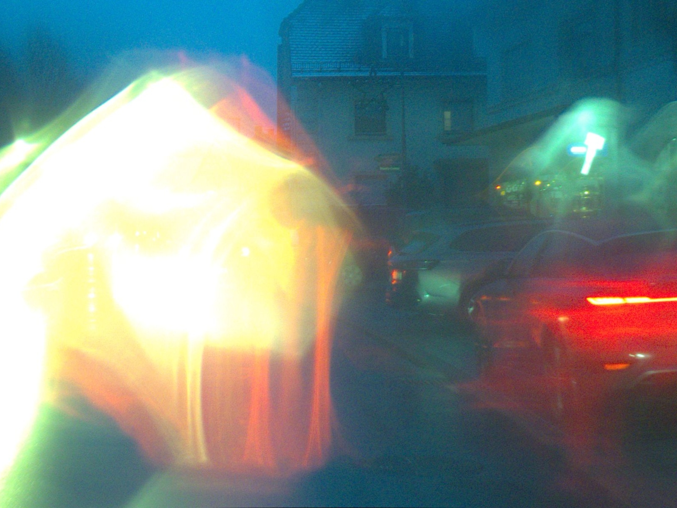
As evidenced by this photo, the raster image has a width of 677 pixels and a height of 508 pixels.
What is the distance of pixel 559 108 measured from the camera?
114 feet

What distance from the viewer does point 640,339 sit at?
969cm

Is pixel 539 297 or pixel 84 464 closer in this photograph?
pixel 84 464

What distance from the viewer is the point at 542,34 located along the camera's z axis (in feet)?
118

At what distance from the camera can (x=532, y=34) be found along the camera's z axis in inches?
1447

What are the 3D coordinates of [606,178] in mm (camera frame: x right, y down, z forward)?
(6104, -1703, 33106)

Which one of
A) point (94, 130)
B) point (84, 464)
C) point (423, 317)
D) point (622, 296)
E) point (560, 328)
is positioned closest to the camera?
point (84, 464)

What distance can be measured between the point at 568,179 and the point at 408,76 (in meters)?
16.6

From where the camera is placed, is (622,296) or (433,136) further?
(433,136)

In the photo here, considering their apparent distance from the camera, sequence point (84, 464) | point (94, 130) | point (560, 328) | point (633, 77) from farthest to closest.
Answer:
point (94, 130) → point (633, 77) → point (560, 328) → point (84, 464)

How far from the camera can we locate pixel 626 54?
99.4 feet

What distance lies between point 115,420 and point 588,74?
74.8 ft

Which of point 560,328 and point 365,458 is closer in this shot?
point 365,458

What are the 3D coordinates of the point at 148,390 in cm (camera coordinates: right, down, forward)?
(-171, 121, 1300)

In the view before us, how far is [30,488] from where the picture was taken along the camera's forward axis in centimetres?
842

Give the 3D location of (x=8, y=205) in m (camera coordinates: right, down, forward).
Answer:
(-10.36, -1.52, 45.41)

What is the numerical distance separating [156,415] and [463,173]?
4006cm

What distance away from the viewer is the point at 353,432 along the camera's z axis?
1048 cm

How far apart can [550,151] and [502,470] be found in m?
27.1

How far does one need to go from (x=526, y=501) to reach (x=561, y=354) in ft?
9.79

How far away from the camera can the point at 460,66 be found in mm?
50778

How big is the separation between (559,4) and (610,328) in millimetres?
25666

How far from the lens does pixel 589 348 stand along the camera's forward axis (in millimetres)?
9907
